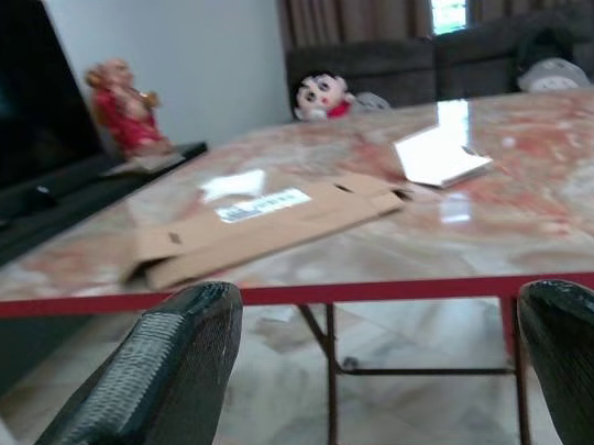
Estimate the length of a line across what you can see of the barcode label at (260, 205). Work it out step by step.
True size: about 10.2 cm
Edges: (221, 217), (304, 193)
Apparent size = sqrt((304 - 221)^2 + (217 - 193)^2) = 86 px
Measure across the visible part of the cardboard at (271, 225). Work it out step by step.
True size: about 28.3 cm
Edges: (125, 266), (395, 191)
Apparent size = sqrt((395 - 125)^2 + (266 - 191)^2) = 280 px
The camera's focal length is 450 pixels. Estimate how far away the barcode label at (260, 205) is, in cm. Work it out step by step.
Depth = focal length * true size / apparent size = 450 * 10.2 / 86 = 53.4 cm
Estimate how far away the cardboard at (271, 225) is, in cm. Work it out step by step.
Depth = focal length * true size / apparent size = 450 * 28.3 / 280 = 45.5 cm
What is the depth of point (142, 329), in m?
0.071
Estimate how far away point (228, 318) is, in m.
0.093
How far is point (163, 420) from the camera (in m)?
0.060
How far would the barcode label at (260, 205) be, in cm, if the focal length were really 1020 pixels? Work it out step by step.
Depth = focal length * true size / apparent size = 1020 * 10.2 / 86 = 121.0 cm
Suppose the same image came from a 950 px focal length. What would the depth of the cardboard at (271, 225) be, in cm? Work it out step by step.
Depth = focal length * true size / apparent size = 950 * 28.3 / 280 = 96.0 cm
